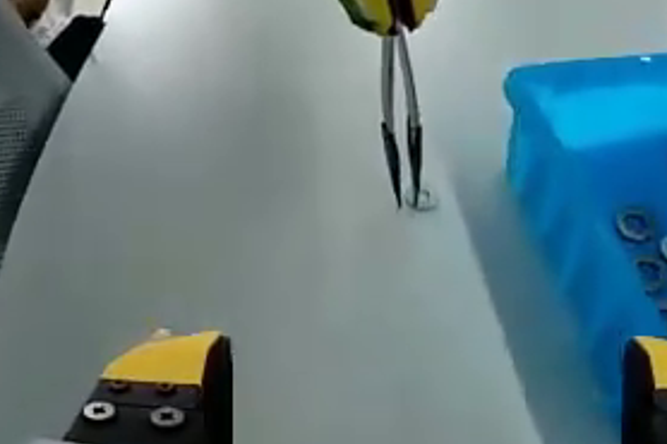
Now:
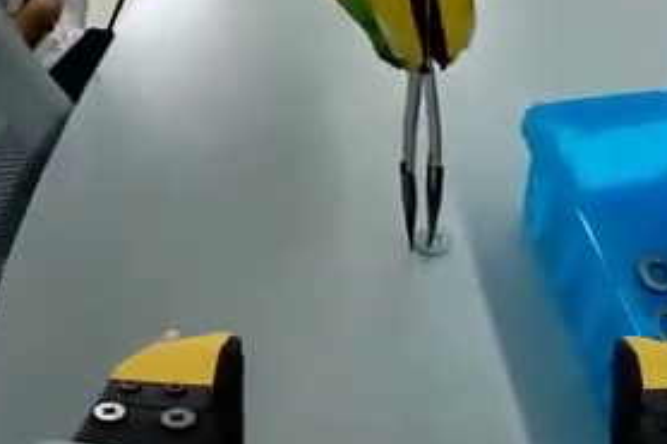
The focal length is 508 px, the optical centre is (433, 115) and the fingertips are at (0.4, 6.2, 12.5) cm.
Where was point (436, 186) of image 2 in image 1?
[416, 144]
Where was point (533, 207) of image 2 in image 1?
[516, 163]
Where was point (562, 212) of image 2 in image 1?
[544, 168]
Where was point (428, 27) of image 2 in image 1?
out of view
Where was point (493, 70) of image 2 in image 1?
[474, 39]
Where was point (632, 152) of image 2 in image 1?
[609, 113]
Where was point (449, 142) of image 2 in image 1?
[429, 104]
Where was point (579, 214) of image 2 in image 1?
[560, 170]
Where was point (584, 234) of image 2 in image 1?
[564, 188]
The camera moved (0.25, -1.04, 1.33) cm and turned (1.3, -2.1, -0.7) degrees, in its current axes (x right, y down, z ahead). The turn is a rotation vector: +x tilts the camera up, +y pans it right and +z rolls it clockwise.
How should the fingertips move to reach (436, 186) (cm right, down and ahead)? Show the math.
In image 1: (416, 144)
Lens distortion: small
Corrected for the turn = (416, 144) rotated by (-1.3, 2.1, 0.7) degrees = (434, 155)
Disparity in y = 155 - 186 = -31 px
Pixels from centre = 155 - 115 = 40 px
Depth = (focal length × move down - pixels from centre × move ahead) / disparity = (508 × (-1.04) - 40 × 1.33) / (-31) = (-528.32 - 53.2) / (-31) = -581.52 / (-31) = 18.8 cm
Right of the camera = (x - centre x) × depth / focal length = (436 - 433) × 18.8 / 508 = 0.1 cm
Down from the camera = (y - centre y) × depth / focal length = (186 - 115) × 18.8 / 508 = 2.6 cm
From the fingertips = (right, down, depth) - fingertips = (0.1, 2.6, 18.8) - (0.4, 6.2, 12.5) = (-0.3, -3.6, 6.3) cm
Would closing now pinch that exact spot? no
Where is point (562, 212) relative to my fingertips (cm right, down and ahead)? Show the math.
In image 1: (544, 168)
Lens distortion: too large to triangulate
Depth by eye ≈ 17.7 cm
Right of the camera ≈ 4.7 cm
Down from the camera ≈ 3.5 cm
From the fingertips = (right, down, depth) - fingertips = (4.7, 3.5, 17.7) - (0.4, 6.2, 12.5) = (4.3, -2.7, 5.2) cm
Would closing now pinch that exact spot? no
